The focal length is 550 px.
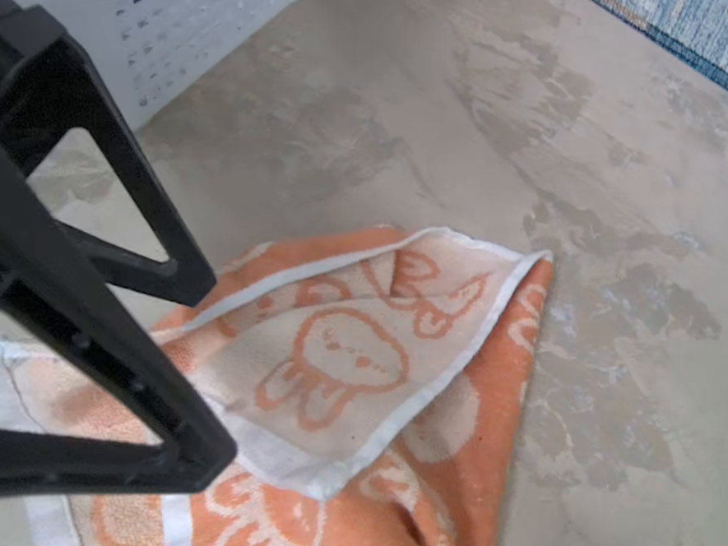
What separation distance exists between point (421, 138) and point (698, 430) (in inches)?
9.12

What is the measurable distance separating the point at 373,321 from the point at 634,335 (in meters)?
0.141

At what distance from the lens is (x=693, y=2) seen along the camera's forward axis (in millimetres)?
417

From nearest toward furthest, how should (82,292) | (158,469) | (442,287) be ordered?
(82,292) < (158,469) < (442,287)

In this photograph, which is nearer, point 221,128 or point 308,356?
point 308,356

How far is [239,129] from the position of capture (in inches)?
14.72

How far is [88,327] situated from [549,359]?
22.3cm

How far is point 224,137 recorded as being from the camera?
1.216 feet

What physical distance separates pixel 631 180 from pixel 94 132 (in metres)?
0.292

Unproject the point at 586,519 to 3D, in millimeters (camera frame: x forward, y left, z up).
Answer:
(228, -101, -105)

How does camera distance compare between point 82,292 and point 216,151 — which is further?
point 216,151

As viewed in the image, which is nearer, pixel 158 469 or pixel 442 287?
pixel 158 469

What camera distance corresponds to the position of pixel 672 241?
1.029ft

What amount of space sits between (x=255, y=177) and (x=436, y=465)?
0.633 feet

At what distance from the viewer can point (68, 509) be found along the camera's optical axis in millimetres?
251

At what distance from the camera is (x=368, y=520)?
0.645 ft

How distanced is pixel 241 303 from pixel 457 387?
10.5cm

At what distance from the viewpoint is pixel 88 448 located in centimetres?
12.7

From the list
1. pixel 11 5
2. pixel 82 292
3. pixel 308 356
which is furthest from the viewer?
pixel 308 356

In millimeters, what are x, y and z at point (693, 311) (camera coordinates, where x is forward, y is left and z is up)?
(285, -186, -19)

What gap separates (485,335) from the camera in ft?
0.913

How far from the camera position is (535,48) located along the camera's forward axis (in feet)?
1.366

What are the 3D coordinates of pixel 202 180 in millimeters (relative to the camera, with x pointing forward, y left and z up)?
(352, 87, 46)
